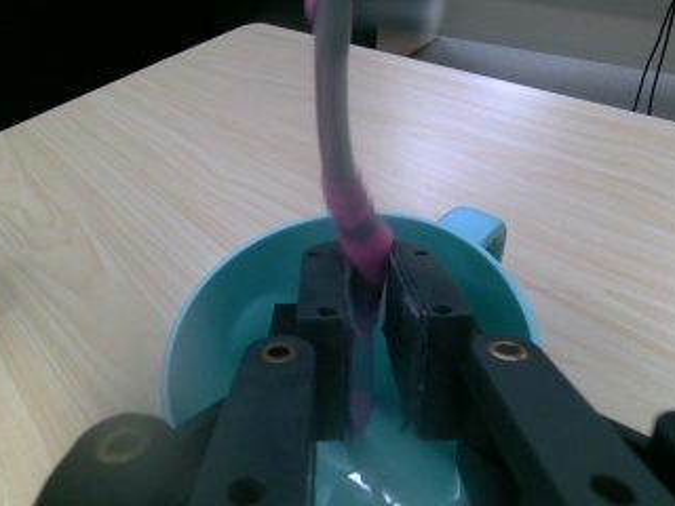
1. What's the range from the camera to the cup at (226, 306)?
13.1 cm
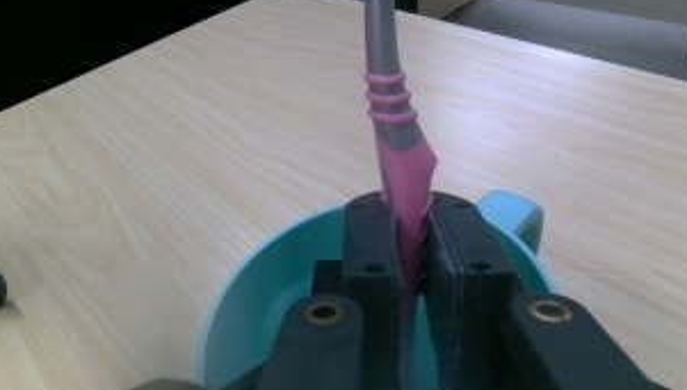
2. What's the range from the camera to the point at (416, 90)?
38.9 cm
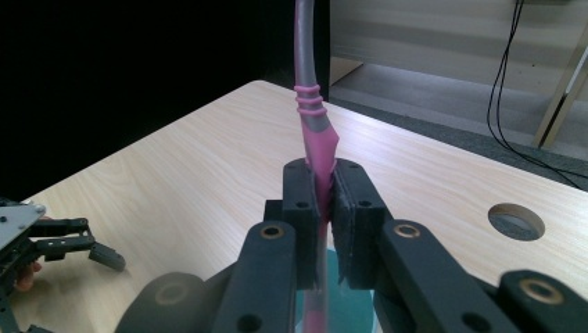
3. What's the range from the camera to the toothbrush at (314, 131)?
9.4 cm
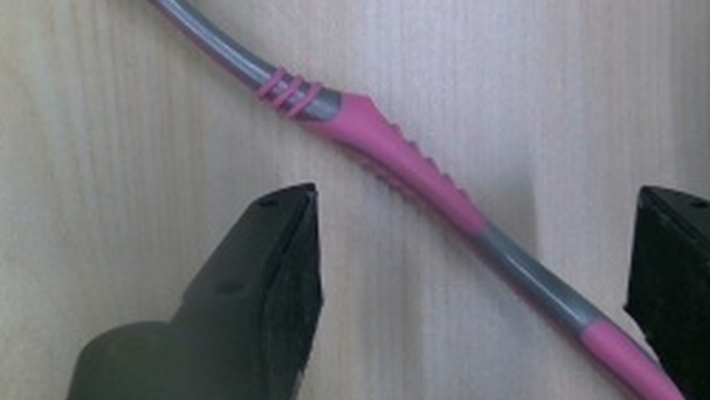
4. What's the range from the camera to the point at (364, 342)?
13.2 cm
